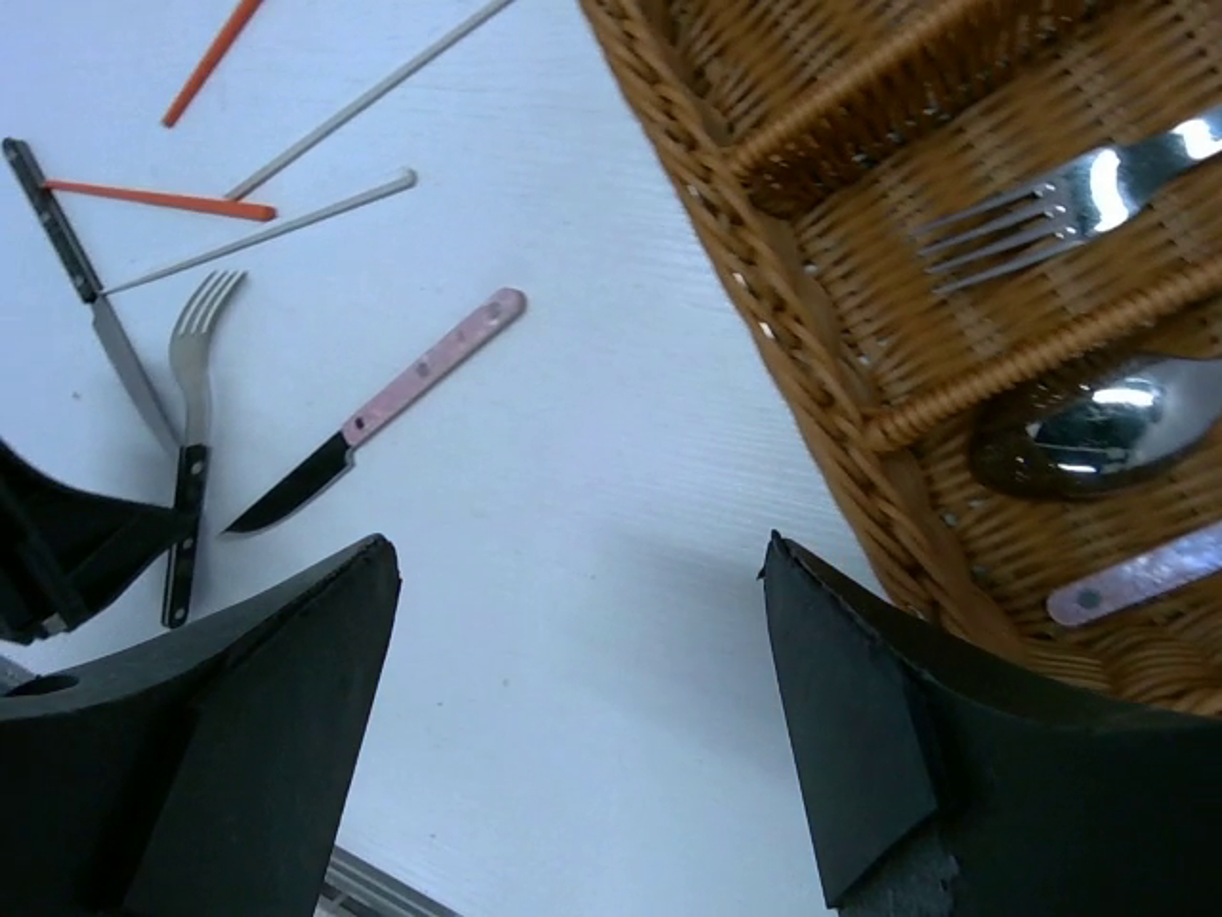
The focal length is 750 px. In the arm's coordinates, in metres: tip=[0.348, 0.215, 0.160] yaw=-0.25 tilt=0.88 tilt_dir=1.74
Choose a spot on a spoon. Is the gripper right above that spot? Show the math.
Spoon: at (1089, 430)
Where the gripper would land: (765, 478)
Error right in the image: about 0.101 m
Error up in the image: about 0.022 m
Image right, in the arm's axes = (cos(yaw), sin(yaw)) = (cos(-0.25), sin(-0.25)) = (0.969, -0.247)
Image up, in the arm's axes = (-sin(yaw), cos(yaw)) = (0.247, 0.969)
Move = error right * image right + error up * image up = 0.101 * (0.969, -0.247) + 0.022 * (0.247, 0.969) = (0.103, -0.004) m
Goal = tip + move = (0.348, 0.215) + (0.103, -0.004) = (0.451, 0.211) m
Length of the move = sqrt(0.103^2 + (-0.004)^2) = 0.103 m
Lined up (within 0.02 m)? 0.103 >= 0.02, so no
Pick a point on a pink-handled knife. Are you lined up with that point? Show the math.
Pink-handled knife: at (409, 392)
Where the gripper would land: (765, 478)
Error right in the image: about -0.162 m
Error up in the image: about 0.030 m
Image right, in the arm's axes = (cos(yaw), sin(yaw)) = (cos(-0.25), sin(-0.25)) = (0.969, -0.247)
Image up, in the arm's axes = (-sin(yaw), cos(yaw)) = (0.247, 0.969)
Move = error right * image right + error up * image up = -0.162 * (0.969, -0.247) + 0.030 * (0.247, 0.969) = (-0.150, 0.069) m
Goal = tip + move = (0.348, 0.215) + (-0.150, 0.069) = (0.198, 0.284) m
Length of the move = sqrt((-0.150)^2 + 0.069^2) = 0.165 m
Lined up (within 0.02 m)? 0.165 >= 0.02, so no
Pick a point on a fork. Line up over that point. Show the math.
Fork: at (191, 402)
Where the gripper would land: (765, 478)
Error right in the image: about -0.320 m
Error up in the image: about 0.024 m
Image right, in the arm's axes = (cos(yaw), sin(yaw)) = (cos(-0.25), sin(-0.25)) = (0.969, -0.247)
Image up, in the arm's axes = (-sin(yaw), cos(yaw)) = (0.247, 0.969)
Move = error right * image right + error up * image up = -0.320 * (0.969, -0.247) + 0.024 * (0.247, 0.969) = (-0.304, 0.102) m
Goal = tip + move = (0.348, 0.215) + (-0.304, 0.102) = (0.044, 0.317) m
Length of the move = sqrt((-0.304)^2 + 0.102^2) = 0.321 m
Lined up to begin with (within 0.02 m)? 0.321 >= 0.02, so no
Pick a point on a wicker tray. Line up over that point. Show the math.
Wicker tray: at (764, 287)
Where the gripper would land: (765, 478)
Error right in the image: about 0.013 m
Error up in the image: about 0.061 m
Image right, in the arm's axes = (cos(yaw), sin(yaw)) = (cos(-0.25), sin(-0.25)) = (0.969, -0.247)
Image up, in the arm's axes = (-sin(yaw), cos(yaw)) = (0.247, 0.969)
Move = error right * image right + error up * image up = 0.013 * (0.969, -0.247) + 0.061 * (0.247, 0.969) = (0.028, 0.056) m
Goal = tip + move = (0.348, 0.215) + (0.028, 0.056) = (0.376, 0.271) m
Length of the move = sqrt(0.028^2 + 0.056^2) = 0.063 m
Lined up to begin with (within 0.02 m)? 0.063 >= 0.02, so no
